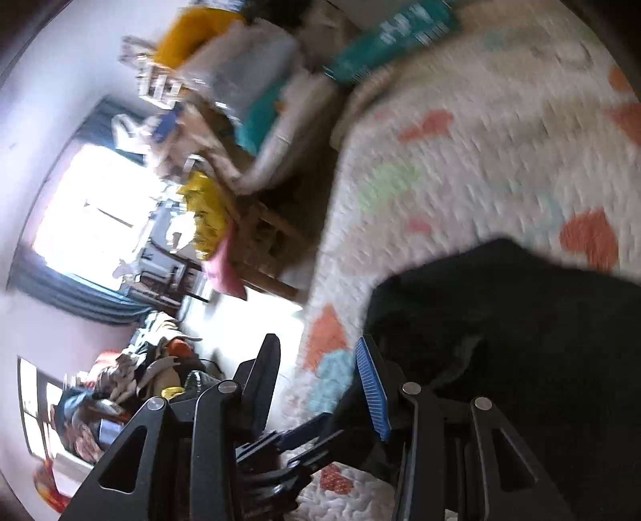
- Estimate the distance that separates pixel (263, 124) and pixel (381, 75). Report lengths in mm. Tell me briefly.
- The distance of pixel (263, 124) from pixel (381, 75) is about 351 millimeters.
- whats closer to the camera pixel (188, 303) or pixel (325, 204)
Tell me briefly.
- Weighing pixel (188, 303) against pixel (325, 204) for camera distance, the nearer is pixel (325, 204).
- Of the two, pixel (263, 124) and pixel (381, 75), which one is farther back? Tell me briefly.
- Looking at pixel (263, 124) and pixel (381, 75), the one further back is pixel (263, 124).
